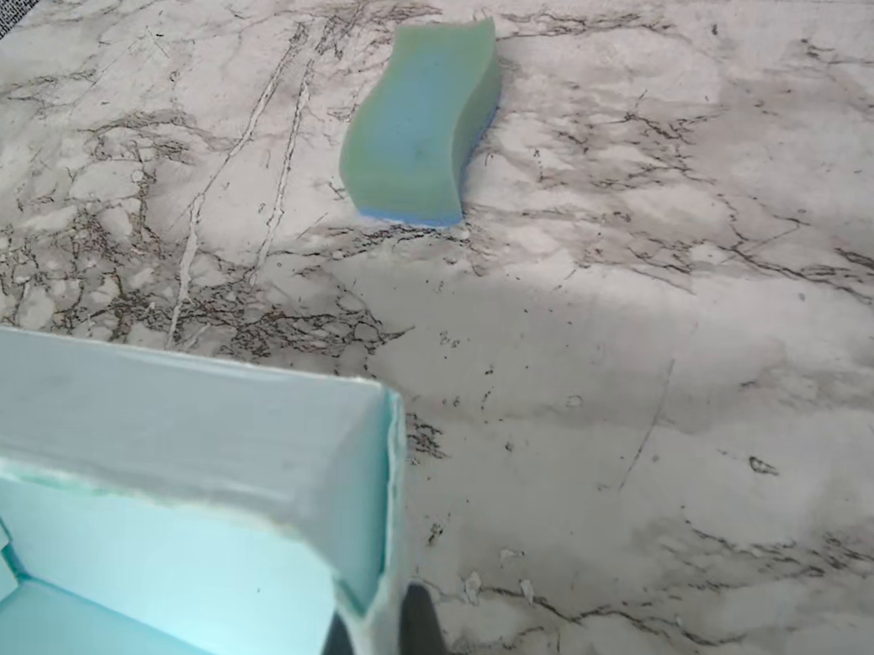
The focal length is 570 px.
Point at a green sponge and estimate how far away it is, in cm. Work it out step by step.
Position in the image: (424, 115)
Opposite edges: (390, 218), (452, 25)
Span in pixels = sqrt((452 - 390)**2 + (218 - 25)**2) = 203 px
Real span ~ 10.9 cm
Depth = focal length * real span / span in pixels = 570 * 10.9 / 203 = 30.6 cm
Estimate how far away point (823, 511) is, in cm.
18.4
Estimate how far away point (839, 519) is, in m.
0.182
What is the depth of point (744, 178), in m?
0.253
